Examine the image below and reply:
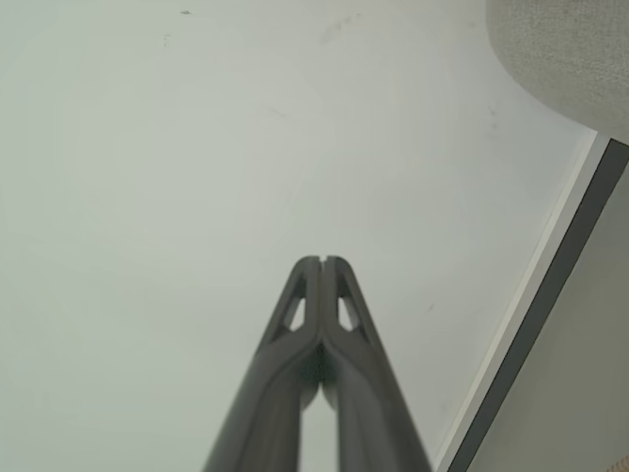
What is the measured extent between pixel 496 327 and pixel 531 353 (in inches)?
3.52

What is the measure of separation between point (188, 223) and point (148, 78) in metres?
0.18

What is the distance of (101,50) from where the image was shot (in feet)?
1.66

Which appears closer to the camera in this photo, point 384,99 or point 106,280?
point 384,99

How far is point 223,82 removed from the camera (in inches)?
20.85

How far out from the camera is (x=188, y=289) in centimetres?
64.8

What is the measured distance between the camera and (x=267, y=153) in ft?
1.87

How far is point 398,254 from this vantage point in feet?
2.13

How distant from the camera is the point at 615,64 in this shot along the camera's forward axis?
235 mm

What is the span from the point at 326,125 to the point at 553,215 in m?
0.35

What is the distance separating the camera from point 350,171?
588 mm

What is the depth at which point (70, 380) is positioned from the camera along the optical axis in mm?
705

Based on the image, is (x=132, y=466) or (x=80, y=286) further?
(x=132, y=466)

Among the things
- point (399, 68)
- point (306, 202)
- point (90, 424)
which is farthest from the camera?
point (90, 424)

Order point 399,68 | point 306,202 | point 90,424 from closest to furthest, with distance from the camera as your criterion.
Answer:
point 399,68 → point 306,202 → point 90,424

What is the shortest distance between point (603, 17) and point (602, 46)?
0.01m

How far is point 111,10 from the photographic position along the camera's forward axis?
0.49 meters

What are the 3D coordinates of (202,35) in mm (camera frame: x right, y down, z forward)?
(-124, -222, 506)

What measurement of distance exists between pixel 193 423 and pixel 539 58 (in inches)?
28.58

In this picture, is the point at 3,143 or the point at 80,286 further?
the point at 80,286

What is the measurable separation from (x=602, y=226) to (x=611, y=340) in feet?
0.54

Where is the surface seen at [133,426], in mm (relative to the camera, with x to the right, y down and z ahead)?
(-302, 318, 757)

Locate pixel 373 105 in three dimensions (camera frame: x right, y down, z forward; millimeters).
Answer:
(71, -159, 554)
